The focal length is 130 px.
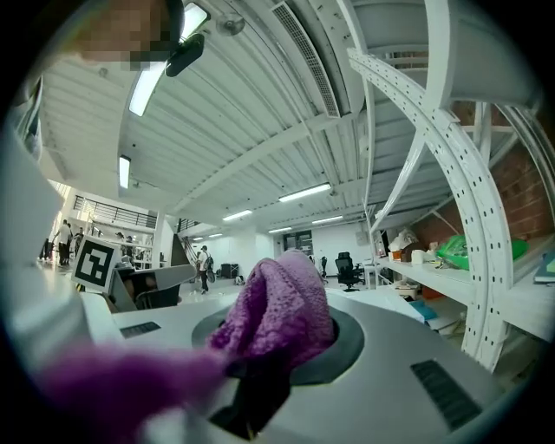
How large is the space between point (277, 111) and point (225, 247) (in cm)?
574.7

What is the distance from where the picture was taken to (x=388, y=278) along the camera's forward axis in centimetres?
194.3

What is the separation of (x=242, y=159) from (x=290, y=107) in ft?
3.739

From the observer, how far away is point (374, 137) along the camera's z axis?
659mm

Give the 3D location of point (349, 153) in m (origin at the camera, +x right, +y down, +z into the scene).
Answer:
(1.303, -1.335, 2.140)

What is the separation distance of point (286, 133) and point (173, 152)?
2.012 m

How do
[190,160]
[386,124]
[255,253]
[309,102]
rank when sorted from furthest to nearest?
[255,253] > [190,160] > [309,102] > [386,124]

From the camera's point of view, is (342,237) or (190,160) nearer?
(190,160)

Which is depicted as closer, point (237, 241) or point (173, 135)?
point (173, 135)

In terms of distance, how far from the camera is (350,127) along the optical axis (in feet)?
5.274

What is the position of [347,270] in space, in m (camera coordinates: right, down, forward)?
(1.874, 1.330, 3.365)

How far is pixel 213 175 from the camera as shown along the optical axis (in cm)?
250.0

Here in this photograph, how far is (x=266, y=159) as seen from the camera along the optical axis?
2319 mm

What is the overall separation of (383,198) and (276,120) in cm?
190.7

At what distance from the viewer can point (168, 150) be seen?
1.700 metres

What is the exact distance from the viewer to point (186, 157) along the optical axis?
1959 mm

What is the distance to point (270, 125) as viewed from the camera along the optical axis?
1614mm

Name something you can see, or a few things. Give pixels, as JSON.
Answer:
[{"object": "purple cloth", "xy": [282, 311]}]
